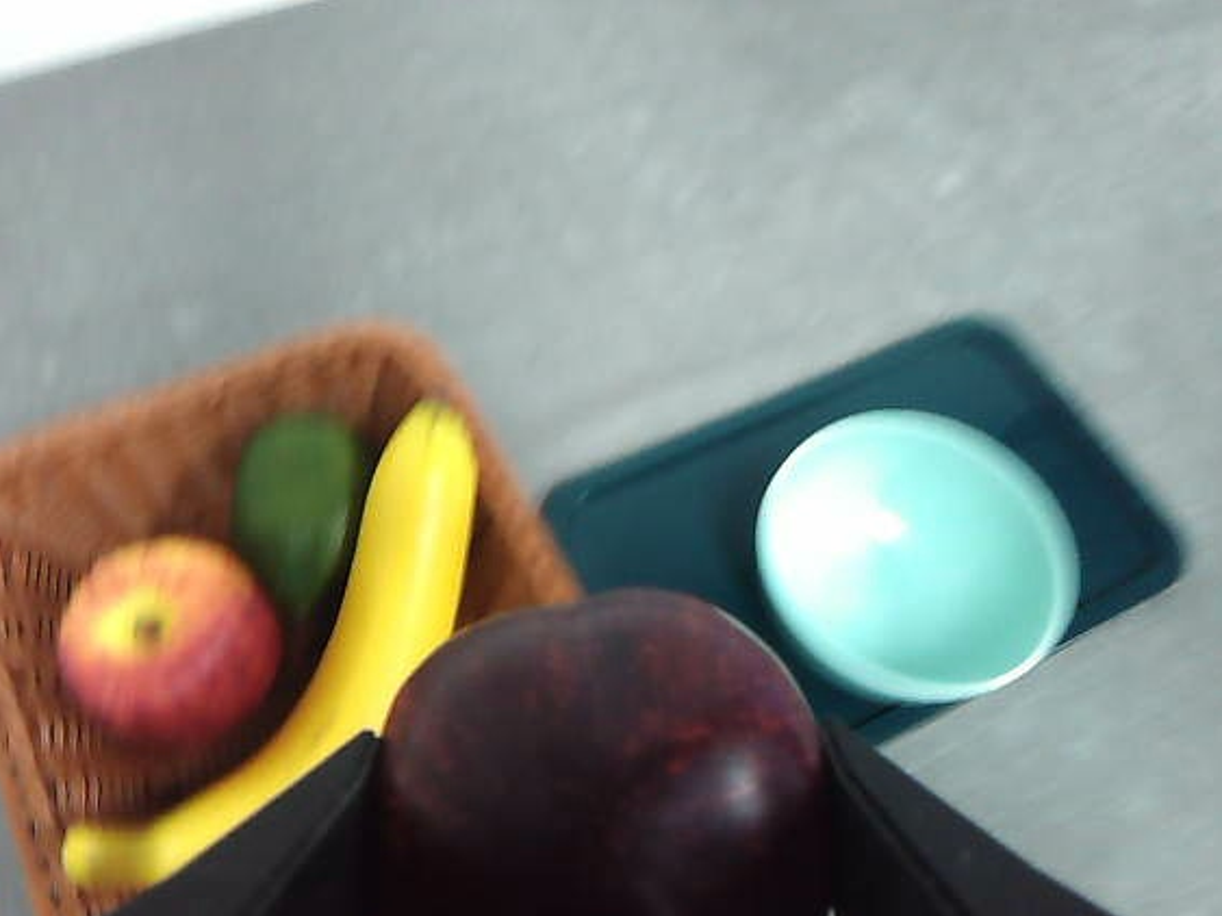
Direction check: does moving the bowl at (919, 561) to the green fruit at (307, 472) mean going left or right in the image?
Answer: Left
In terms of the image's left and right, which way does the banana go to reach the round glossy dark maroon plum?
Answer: Right
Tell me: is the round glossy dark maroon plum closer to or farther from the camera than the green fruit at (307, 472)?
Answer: Closer
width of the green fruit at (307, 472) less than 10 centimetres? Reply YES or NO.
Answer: YES
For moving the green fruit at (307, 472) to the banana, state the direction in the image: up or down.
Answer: Down
